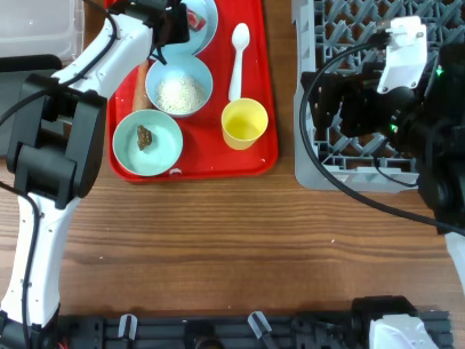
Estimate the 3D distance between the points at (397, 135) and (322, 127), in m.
0.085
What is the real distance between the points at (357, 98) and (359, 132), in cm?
4.8
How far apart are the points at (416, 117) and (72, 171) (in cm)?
36.7
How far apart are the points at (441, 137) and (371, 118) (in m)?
0.088
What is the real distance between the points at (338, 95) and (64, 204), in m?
0.329
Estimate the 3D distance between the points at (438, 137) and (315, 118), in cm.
13.8
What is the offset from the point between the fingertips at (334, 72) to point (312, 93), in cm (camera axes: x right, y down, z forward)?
-3.7, 3.0, -3.5
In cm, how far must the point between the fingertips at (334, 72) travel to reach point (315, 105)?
7.5
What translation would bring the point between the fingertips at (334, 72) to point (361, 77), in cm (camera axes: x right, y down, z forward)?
0.4, 1.7, -8.9
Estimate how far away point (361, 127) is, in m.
0.595
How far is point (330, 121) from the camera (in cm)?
60.9
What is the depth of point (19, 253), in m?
0.633
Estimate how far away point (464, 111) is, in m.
0.461
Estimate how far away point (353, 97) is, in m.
0.570
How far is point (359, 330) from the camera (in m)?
0.698
